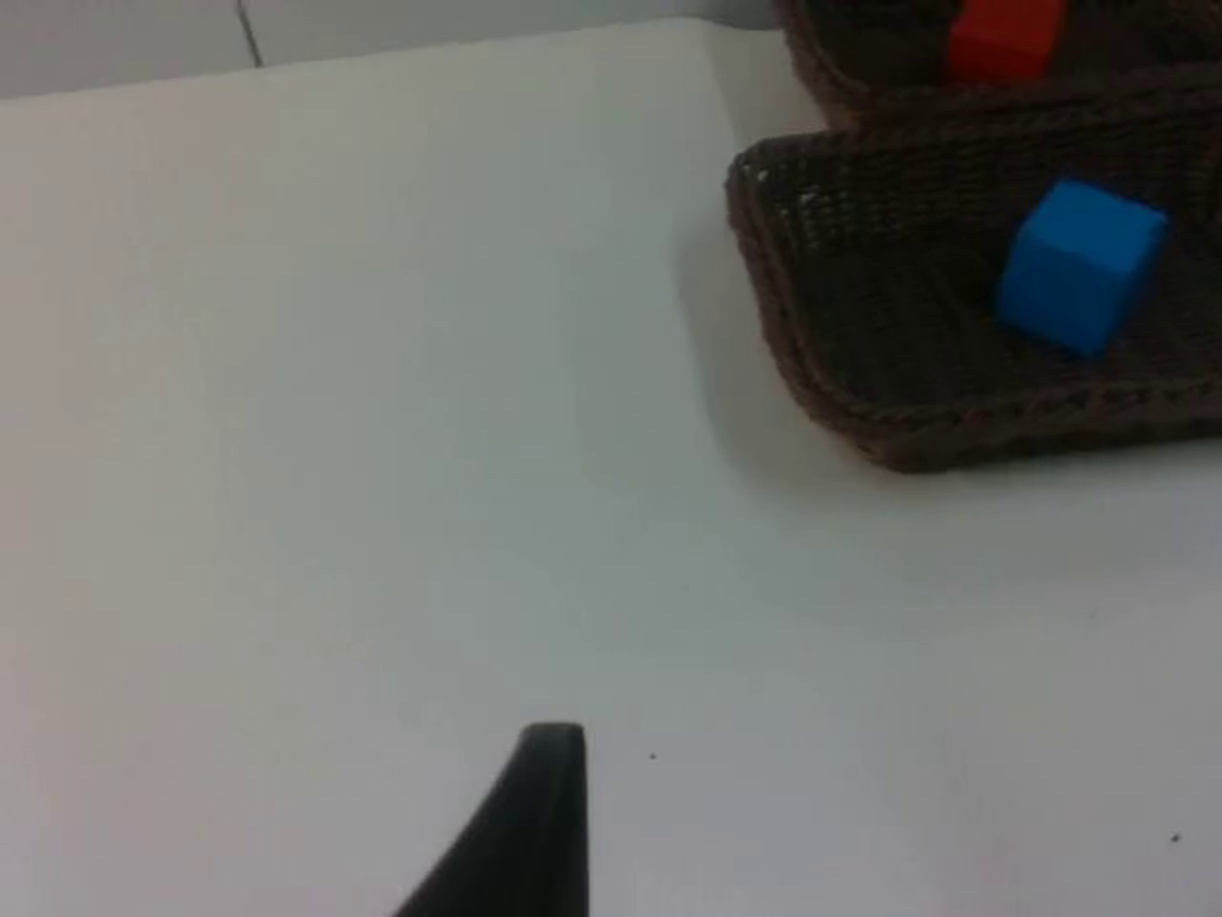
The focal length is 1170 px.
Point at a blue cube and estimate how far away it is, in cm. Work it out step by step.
Location: (1079, 264)
Endpoints: (1046, 341), (1108, 191)
Size in pixels = √((1108 - 1046)² + (341 - 191)²) = 162 px
True size ≈ 6.9 cm
Depth = focal length · true size / size in pixels = 1170 · 6.9 / 162 = 49.8 cm
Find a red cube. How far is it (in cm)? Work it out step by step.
Location: (1007, 35)
Endpoints: (948, 42), (1056, 42)
Size in pixels = 1056 - 948 = 108 px
True size ≈ 5.3 cm
Depth = focal length · true size / size in pixels = 1170 · 5.3 / 108 = 57.4 cm
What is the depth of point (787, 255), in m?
0.56
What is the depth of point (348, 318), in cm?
58.2
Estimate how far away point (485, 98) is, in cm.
69.9
